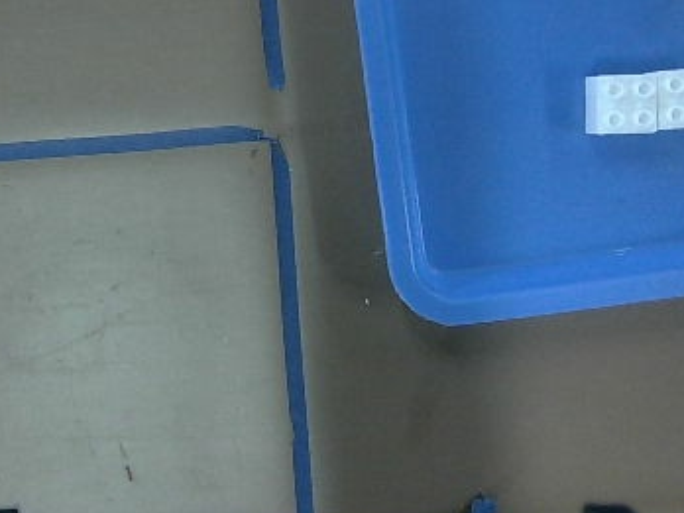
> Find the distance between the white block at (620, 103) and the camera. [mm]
499 mm.
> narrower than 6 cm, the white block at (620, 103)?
Yes.
